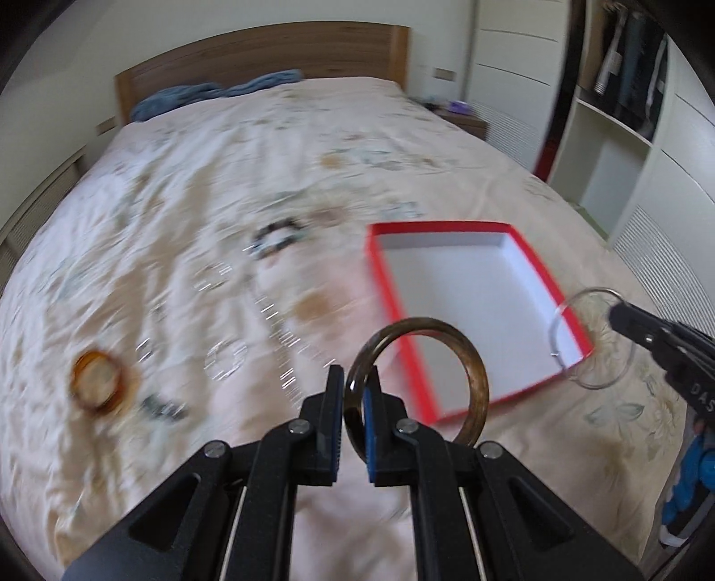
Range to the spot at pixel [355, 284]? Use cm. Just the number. 29.4
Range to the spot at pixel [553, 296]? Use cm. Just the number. 26.6
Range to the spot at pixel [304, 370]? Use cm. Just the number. 23.5
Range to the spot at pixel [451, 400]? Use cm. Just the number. 21.6
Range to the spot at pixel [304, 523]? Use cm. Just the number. 14.8
